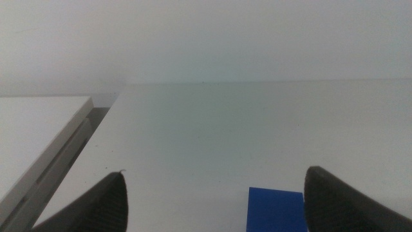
To reach the blue cube at 276,209, the hand has to go right.
The forward offset of the blue cube at 276,209 from the gripper's fingertips along the approach axis is 4.6 inches.
In the end effector frame, the vertical misalignment between the approach axis and the blue cube at 276,209 is 4.0 inches down.
